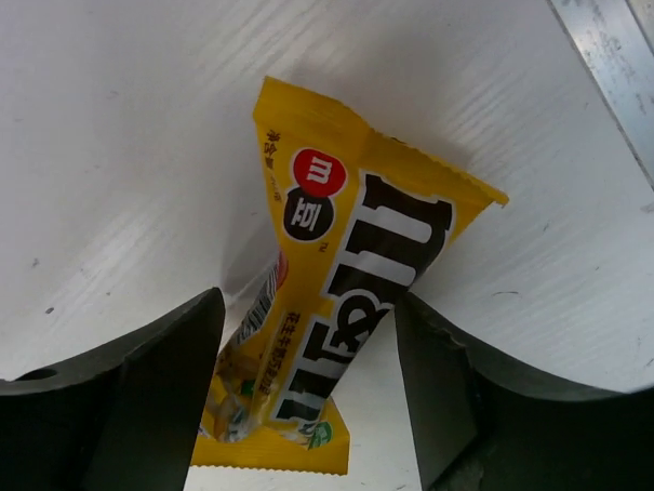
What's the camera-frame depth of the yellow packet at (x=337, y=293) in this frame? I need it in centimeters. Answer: 10.6 centimetres
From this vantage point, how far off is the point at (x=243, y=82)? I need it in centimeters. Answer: 12.0 centimetres
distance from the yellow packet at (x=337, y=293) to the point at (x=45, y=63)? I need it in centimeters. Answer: 10.6 centimetres
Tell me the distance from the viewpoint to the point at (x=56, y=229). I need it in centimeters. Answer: 14.6 centimetres
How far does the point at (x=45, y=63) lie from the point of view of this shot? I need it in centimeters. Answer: 12.1 centimetres
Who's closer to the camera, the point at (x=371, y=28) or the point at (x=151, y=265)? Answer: the point at (x=371, y=28)
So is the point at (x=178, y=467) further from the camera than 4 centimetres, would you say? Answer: yes
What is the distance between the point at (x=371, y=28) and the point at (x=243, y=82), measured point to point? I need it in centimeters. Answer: 3.8 centimetres
